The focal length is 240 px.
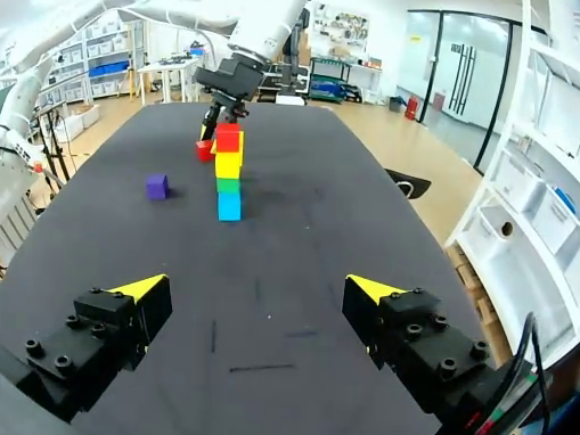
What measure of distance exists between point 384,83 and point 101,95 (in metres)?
6.002

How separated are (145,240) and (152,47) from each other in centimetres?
455.7

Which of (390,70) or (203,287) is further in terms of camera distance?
(390,70)

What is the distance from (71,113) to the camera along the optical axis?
204.2 centimetres

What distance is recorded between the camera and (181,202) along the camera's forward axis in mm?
344

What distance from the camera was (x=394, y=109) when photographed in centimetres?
439.2

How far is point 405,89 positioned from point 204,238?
225.45 inches

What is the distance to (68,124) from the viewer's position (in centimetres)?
183.5

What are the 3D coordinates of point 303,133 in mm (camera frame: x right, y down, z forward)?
(38, -217, 602)

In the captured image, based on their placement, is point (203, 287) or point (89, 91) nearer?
point (203, 287)

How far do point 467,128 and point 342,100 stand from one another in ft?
8.032

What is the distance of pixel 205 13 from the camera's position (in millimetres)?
297

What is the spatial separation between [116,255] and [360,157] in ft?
1.716

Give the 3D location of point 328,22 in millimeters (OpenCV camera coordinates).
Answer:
(900, -3846, 3596)

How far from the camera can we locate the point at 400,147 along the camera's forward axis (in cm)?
283.0

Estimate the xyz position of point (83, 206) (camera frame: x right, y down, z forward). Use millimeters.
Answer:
(-339, -9, 291)

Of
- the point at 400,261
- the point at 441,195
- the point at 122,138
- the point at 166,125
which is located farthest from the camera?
the point at 441,195

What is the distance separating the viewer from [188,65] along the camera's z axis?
1884 mm

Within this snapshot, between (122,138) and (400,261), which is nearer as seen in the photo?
(400,261)

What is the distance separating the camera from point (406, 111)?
4241mm

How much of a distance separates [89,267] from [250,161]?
0.344m

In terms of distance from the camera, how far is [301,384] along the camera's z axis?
184 mm

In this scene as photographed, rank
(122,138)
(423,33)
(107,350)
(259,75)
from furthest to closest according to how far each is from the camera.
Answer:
(423,33) → (122,138) → (259,75) → (107,350)
